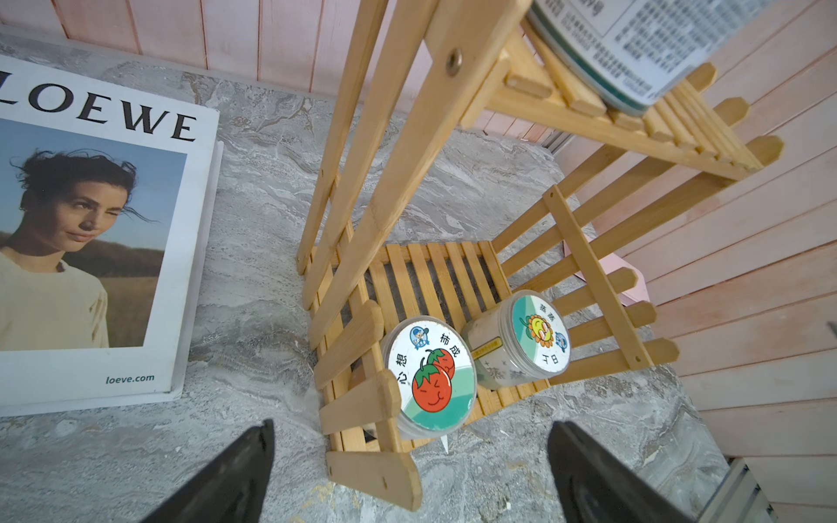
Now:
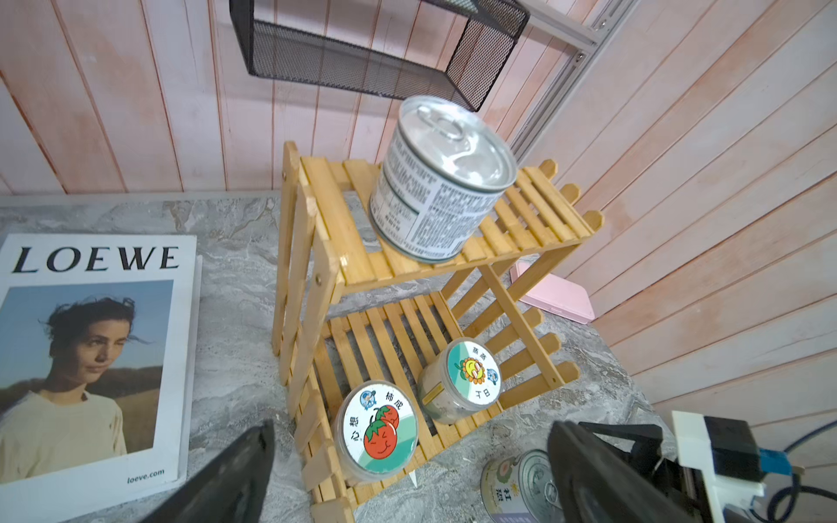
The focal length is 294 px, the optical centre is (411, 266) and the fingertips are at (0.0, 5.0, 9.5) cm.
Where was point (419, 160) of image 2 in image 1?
out of view
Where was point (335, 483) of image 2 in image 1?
[388, 429]
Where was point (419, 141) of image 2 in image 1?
out of view
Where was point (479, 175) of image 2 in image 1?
out of view
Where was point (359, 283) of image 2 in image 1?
[529, 81]
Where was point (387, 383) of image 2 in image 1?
[442, 323]
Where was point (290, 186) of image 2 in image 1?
out of view
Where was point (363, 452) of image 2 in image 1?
[411, 399]
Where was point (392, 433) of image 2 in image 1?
[446, 383]
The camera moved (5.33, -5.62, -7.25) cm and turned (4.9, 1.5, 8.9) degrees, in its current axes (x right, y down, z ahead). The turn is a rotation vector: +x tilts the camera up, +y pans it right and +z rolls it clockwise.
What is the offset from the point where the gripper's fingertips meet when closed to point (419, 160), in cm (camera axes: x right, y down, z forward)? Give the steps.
Same point in image 1: out of view, so can't triangulate
Depth ≈ 14.4 cm
Right of the camera ≈ 0.4 cm
Down from the camera ≈ -4.9 cm
From the fingertips = (right, down, depth) − fingertips = (0.4, -4.9, 14.4) − (0.0, 5.0, 9.5) = (0.4, -9.9, 4.9) cm
Between the fingers? no
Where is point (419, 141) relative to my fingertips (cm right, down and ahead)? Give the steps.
Same point in image 1: out of view, so can't triangulate
Depth ≈ 14.5 cm
Right of the camera ≈ 0.4 cm
Down from the camera ≈ -5.8 cm
From the fingertips = (right, down, depth) − fingertips = (0.4, -5.8, 14.5) − (0.0, 5.0, 9.5) = (0.4, -10.8, 5.0) cm
Between the fingers? no
